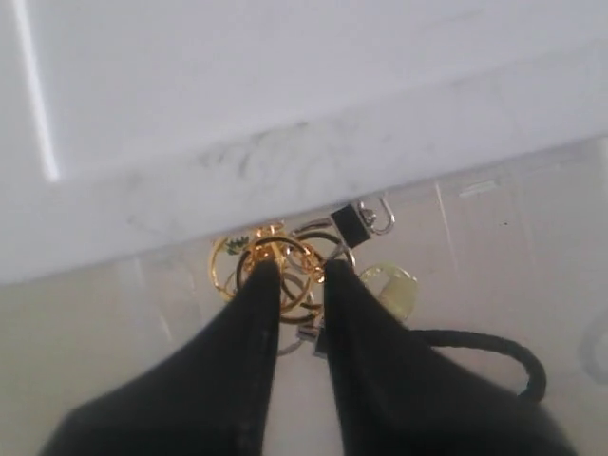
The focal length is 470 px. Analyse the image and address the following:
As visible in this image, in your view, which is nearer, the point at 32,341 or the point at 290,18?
the point at 290,18

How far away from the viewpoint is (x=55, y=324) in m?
0.350

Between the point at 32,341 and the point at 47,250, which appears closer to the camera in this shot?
the point at 47,250

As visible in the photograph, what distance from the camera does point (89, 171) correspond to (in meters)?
0.117

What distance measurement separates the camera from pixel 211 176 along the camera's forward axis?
109 millimetres

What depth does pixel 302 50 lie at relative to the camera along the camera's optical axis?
0.117 metres

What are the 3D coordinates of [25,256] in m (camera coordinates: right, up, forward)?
(-0.064, -0.012, 0.109)

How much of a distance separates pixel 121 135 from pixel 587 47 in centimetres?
11.3

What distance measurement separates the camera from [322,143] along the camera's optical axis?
4.27 inches

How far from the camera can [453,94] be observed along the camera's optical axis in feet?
0.356

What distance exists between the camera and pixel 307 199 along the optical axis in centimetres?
10.7

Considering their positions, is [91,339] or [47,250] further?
[91,339]

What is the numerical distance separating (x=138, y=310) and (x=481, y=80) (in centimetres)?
30.3

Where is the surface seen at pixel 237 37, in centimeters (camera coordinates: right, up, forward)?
(-1.6, 4.3, 11.8)

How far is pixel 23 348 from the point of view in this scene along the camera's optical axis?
35.1 cm

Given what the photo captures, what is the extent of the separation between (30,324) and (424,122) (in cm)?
35.2

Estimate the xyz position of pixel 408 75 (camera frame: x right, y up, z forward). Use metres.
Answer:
(0.026, 0.032, 0.114)

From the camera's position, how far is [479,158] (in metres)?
0.106

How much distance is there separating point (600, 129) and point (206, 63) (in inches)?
3.69

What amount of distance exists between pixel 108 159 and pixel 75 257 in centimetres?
2.5

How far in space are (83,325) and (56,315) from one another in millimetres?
22
